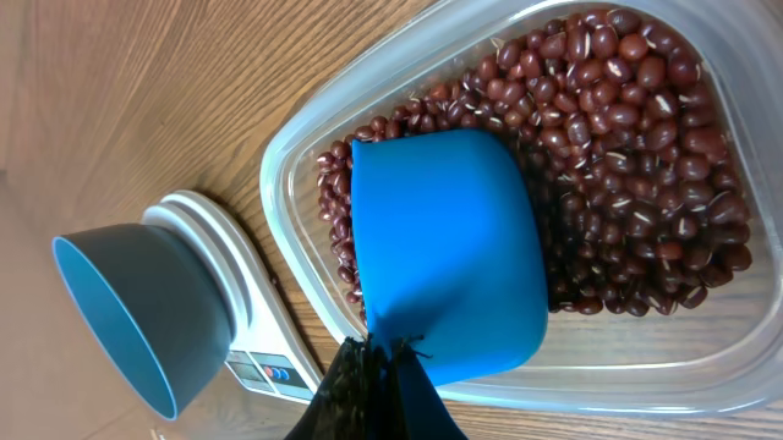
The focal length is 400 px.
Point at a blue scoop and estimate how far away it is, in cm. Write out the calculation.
Pixel: (449, 258)
Opposite edges: (358, 268), (537, 241)
Apparent size = √((537 − 358)² + (268 − 241)²) = 181 px
Physical size ≈ 5.2 cm
Distance = focal length × physical size ÷ apparent size = 400 × 5.2 ÷ 181 = 11.5 cm
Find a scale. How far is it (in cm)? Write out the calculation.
Pixel: (270, 362)
Opposite edges: (173, 193), (297, 401)
Apparent size = √((297 − 173)² + (401 − 193)²) = 242 px
Physical size ≈ 21.7 cm
Distance = focal length × physical size ÷ apparent size = 400 × 21.7 ÷ 242 = 35.9 cm
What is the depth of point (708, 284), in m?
0.104
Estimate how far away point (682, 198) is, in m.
0.099
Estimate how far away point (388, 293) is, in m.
0.104
